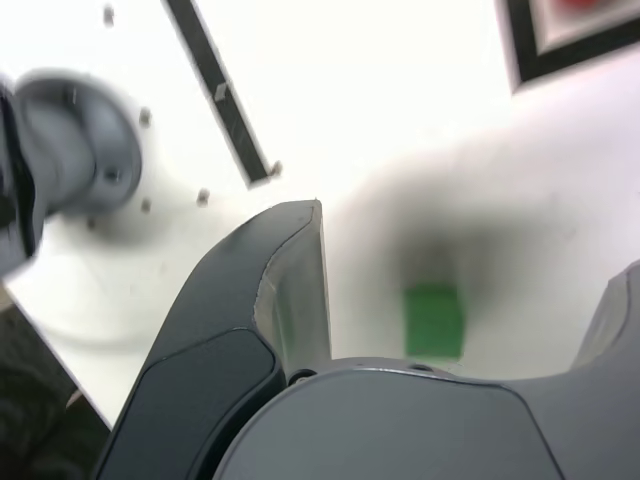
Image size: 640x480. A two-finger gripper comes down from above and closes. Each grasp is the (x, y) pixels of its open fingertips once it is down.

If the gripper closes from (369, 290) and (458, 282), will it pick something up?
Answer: No

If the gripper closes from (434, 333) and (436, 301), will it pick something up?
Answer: No

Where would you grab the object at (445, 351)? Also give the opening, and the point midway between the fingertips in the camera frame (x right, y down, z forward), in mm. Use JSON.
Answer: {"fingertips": [[389, 324], [476, 314]], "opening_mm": 66, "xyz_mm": [89, 61, 303]}

